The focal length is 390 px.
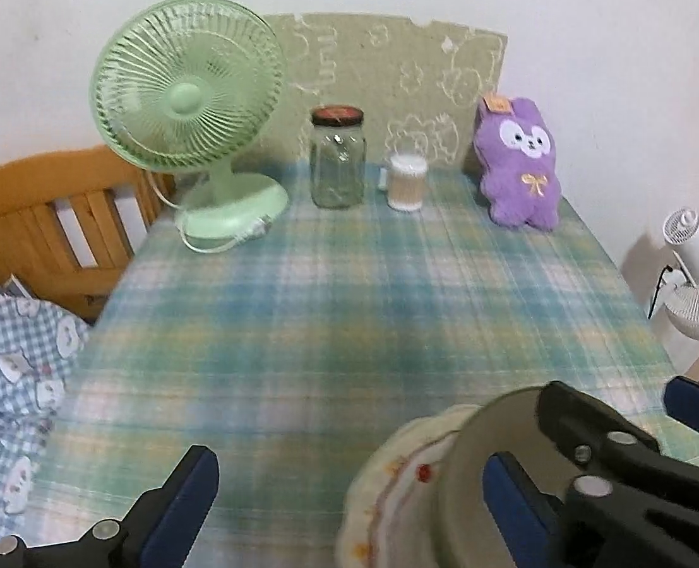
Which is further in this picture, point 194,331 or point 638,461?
point 194,331

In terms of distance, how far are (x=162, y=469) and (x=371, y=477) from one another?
0.17 metres

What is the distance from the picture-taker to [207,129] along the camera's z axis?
1.235 ft

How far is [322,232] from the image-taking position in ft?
1.70

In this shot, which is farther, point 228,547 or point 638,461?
point 228,547

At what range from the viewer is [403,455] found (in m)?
0.24

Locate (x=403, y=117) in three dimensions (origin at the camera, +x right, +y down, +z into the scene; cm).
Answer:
(8.7, -28.0, 60.0)

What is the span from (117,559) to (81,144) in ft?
2.50

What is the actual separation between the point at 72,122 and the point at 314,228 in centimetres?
52.0

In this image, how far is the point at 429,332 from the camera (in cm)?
38.5

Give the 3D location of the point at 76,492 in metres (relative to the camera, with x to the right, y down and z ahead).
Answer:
(-0.238, 0.168, 0.236)

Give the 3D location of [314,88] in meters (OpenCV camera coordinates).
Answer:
(-0.055, -0.316, 0.566)

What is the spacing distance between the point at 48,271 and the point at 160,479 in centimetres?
76.7

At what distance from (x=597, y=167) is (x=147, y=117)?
0.75 metres

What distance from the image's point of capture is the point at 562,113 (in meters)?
0.57

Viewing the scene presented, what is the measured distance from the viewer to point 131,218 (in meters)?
0.69

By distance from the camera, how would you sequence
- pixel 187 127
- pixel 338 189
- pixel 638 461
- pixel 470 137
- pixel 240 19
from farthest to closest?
1. pixel 470 137
2. pixel 338 189
3. pixel 187 127
4. pixel 240 19
5. pixel 638 461

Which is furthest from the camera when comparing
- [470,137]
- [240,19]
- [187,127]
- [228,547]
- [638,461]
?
[470,137]

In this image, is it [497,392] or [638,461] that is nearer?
[638,461]

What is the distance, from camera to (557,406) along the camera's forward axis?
0.10 meters

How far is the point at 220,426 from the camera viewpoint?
0.981 feet

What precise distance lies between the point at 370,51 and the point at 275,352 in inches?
18.59

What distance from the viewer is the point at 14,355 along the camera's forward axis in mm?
590
